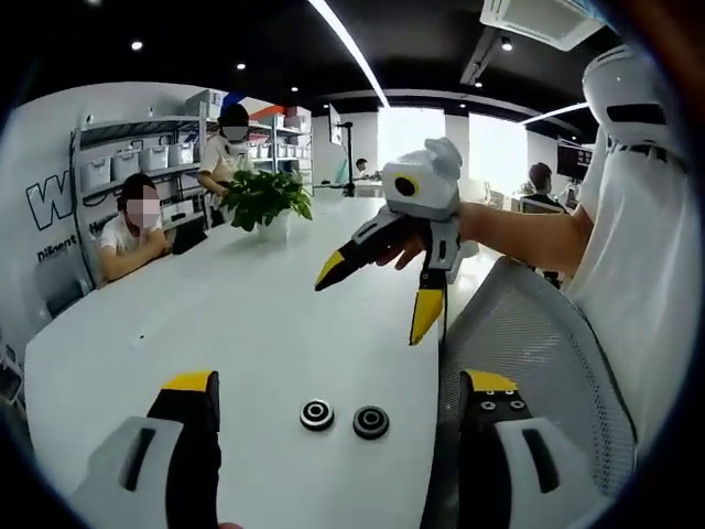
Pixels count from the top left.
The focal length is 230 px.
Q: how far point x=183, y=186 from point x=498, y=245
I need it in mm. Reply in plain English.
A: Roughly 3147 mm in a straight line.
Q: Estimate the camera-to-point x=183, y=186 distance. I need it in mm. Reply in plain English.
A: It's 2241 mm away.
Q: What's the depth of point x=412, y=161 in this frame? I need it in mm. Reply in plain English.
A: I'd say 198 mm.
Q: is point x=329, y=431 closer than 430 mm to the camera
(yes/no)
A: yes
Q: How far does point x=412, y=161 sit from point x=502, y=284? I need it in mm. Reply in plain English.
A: ~228 mm
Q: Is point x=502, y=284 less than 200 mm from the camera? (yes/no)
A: no
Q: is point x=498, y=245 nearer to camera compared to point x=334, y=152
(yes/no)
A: yes
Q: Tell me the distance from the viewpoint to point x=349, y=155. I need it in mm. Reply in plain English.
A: Somewhere near 2113 mm.
